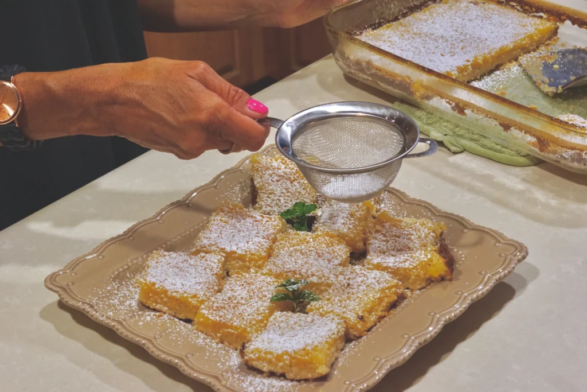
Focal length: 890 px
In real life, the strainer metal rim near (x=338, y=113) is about 4.1 inches long.
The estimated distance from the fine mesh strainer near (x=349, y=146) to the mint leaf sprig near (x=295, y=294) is 5.4 inches.
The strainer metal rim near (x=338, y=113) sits 26.0 inches from the camera.
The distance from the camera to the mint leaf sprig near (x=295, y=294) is 22.9 inches.
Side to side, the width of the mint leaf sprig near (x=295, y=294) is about 1.2 inches.
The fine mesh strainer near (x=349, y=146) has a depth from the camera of 26.2 inches.
